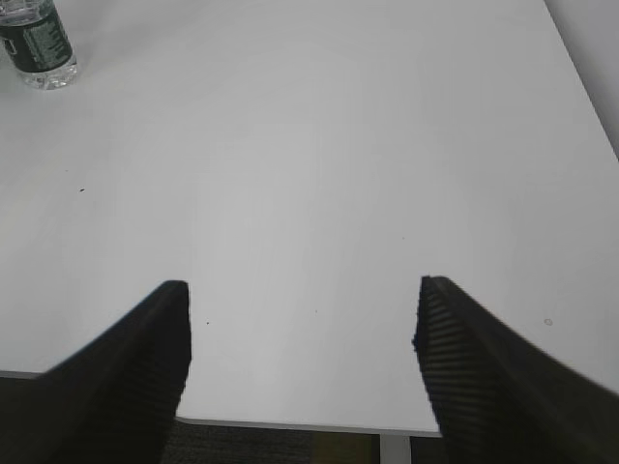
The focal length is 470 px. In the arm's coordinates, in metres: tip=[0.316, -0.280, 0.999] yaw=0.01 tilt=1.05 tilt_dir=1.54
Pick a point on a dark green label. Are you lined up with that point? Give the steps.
Dark green label: at (37, 45)
Spot straight below the gripper: below the image
Gap right in the image ≈ -0.232 m
Gap up in the image ≈ 0.340 m
Image right, in the arm's axes = (cos(yaw), sin(yaw)) = (cos(0.01), sin(0.01)) = (1.000, 0.010)
Image up, in the arm's axes = (-sin(yaw), cos(yaw)) = (-0.010, 1.000)
Move = gap right × image right + gap up × image up = -0.232 × (1.000, 0.010) + 0.340 × (-0.010, 1.000) = (-0.235, 0.338) m
Goal = tip + move = (0.316, -0.280) + (-0.235, 0.338) = (0.081, 0.058) m
Length of the move = √((-0.235)² + 0.338²) = 0.412 m
Lined up (within 0.02 m)? 0.412 ≥ 0.02, so no
